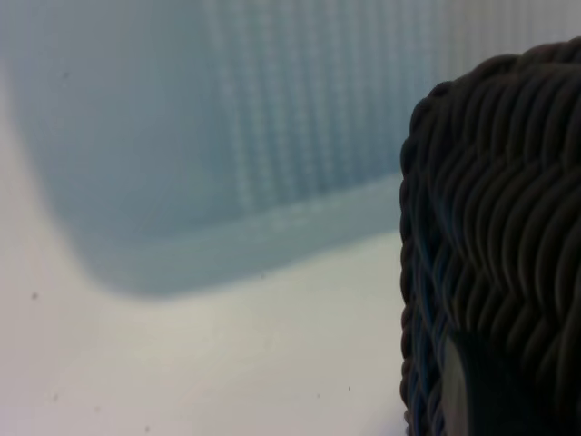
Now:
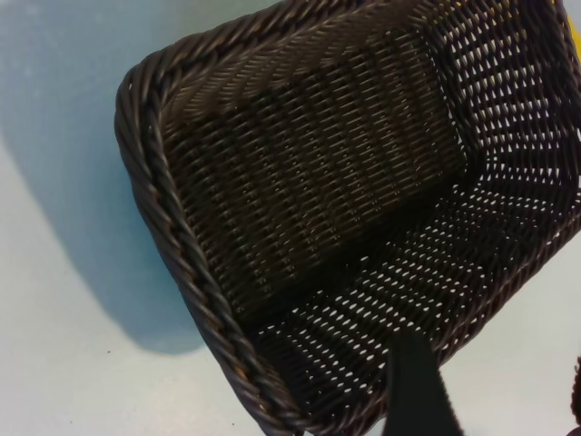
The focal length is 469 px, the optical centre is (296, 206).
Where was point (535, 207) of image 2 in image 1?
out of view
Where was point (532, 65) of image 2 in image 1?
out of view
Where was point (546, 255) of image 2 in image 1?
out of view
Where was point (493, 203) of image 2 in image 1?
out of view
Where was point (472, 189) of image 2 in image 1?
out of view
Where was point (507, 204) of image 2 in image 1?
out of view
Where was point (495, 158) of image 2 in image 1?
out of view
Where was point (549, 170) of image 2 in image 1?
out of view
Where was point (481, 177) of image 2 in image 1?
out of view
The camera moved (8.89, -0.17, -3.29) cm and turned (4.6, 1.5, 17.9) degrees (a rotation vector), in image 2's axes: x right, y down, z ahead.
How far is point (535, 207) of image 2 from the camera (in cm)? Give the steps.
In image 1: out of view, so can't triangulate
Depth by eye ≈ 39.4 cm
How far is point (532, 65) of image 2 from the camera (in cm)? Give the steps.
In image 1: out of view, so can't triangulate
Depth by eye ≈ 38.3 cm
